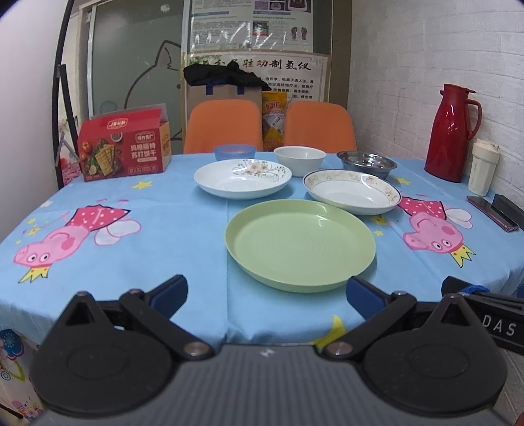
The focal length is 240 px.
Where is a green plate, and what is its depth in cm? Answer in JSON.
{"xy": [299, 244], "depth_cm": 29.8}
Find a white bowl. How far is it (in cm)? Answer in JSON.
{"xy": [299, 161], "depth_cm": 47.6}
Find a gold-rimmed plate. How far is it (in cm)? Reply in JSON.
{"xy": [351, 192], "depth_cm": 44.3}
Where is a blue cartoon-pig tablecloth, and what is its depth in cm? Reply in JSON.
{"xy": [163, 236], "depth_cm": 30.2}
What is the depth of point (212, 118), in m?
1.030
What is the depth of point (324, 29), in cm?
119.9
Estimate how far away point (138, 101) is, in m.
1.360
